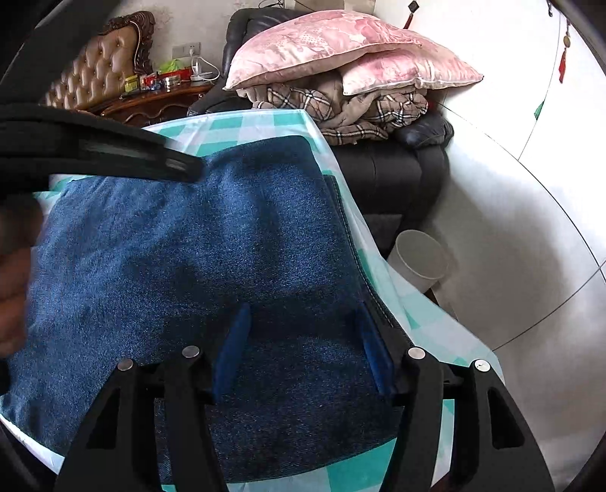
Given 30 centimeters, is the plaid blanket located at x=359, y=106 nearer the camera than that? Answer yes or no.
No

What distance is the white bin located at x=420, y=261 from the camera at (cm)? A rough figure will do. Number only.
82

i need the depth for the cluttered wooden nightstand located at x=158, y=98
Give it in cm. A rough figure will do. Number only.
72

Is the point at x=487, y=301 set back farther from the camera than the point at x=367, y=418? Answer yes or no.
Yes

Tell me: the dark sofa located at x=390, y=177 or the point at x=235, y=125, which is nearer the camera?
point at x=235, y=125

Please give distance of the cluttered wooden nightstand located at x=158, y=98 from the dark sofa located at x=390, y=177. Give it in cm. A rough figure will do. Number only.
102

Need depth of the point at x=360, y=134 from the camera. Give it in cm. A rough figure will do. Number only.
61

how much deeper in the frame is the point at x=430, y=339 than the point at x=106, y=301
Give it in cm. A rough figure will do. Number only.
9

